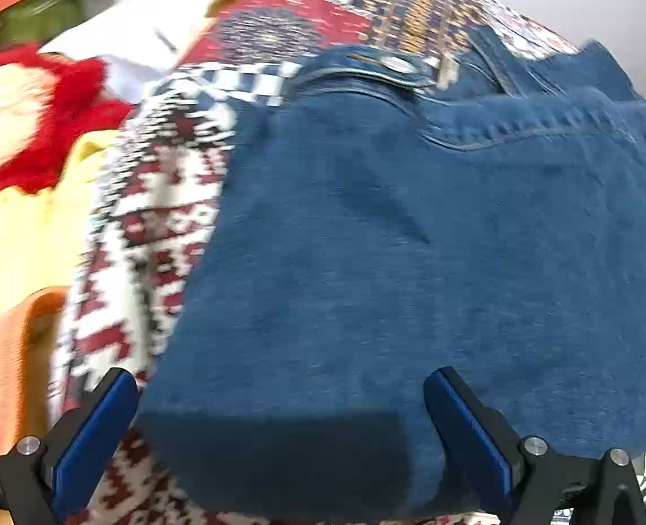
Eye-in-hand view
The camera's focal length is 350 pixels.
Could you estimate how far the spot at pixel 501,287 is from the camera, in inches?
5.4 inches

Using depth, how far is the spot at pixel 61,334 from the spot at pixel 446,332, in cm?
14.9 centimeters

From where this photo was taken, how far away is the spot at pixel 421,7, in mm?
351 millimeters

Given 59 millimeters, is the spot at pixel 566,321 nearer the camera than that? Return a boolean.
false

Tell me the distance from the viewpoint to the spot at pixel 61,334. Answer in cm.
10.5 centimeters

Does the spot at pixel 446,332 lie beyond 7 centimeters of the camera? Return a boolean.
true

